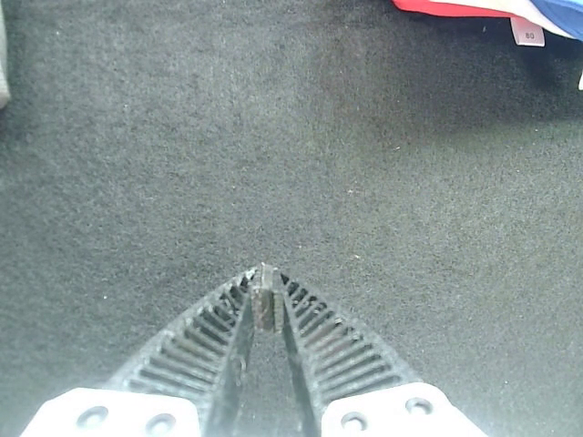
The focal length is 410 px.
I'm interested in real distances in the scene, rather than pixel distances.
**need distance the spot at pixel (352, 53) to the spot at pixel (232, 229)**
That's roughly 9.6 cm.

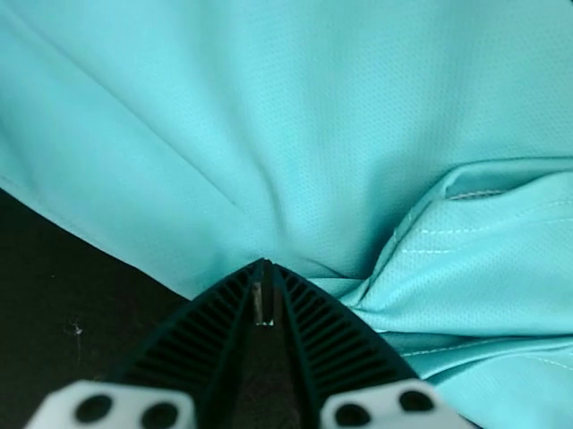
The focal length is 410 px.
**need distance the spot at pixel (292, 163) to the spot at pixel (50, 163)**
That's roughly 8.1 cm.

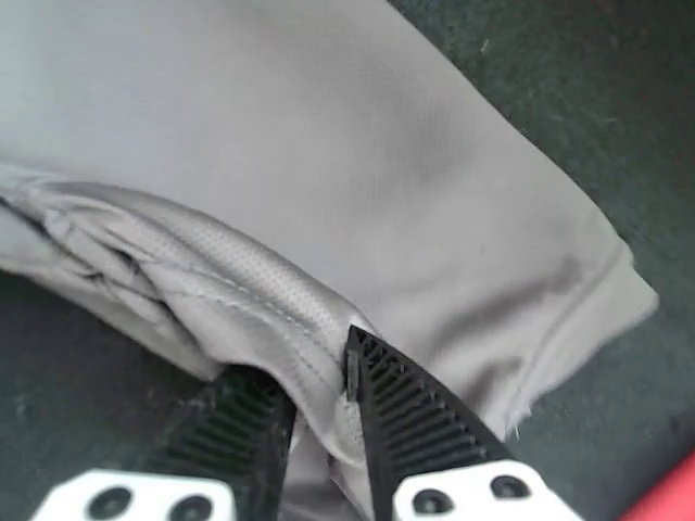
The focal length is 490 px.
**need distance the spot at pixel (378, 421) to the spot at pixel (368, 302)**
That's roughly 5.4 cm.

